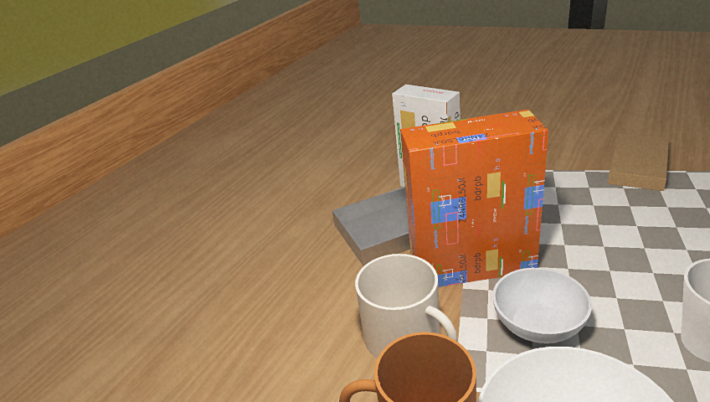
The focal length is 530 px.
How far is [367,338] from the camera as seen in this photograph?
0.598 m

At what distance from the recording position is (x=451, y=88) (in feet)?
4.056

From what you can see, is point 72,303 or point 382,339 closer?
point 382,339

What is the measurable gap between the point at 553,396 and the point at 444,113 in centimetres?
41.2

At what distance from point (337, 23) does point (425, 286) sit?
1.284m

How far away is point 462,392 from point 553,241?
1.034 feet

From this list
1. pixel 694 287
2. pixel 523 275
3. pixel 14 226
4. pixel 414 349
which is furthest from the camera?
pixel 14 226

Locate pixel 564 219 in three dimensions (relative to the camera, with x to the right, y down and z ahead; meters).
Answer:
(0.305, 0.026, 0.771)

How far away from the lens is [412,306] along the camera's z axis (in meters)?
0.542

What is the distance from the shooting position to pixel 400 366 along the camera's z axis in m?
0.502

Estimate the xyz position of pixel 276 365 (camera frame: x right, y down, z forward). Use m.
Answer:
(-0.090, 0.189, 0.609)

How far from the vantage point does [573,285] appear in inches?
23.98

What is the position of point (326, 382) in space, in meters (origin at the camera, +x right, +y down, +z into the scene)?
(-0.031, 0.198, 0.580)

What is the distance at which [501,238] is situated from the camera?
0.650 meters

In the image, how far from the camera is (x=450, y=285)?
26.89 inches

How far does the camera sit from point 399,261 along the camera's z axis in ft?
2.029

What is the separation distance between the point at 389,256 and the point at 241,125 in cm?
70.3

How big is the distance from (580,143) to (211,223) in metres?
0.660

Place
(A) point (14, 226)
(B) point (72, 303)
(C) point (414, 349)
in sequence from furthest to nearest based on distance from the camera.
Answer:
1. (A) point (14, 226)
2. (B) point (72, 303)
3. (C) point (414, 349)

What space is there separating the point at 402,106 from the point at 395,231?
0.191m

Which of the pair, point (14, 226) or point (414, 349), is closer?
point (414, 349)

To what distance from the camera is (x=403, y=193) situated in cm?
84.6
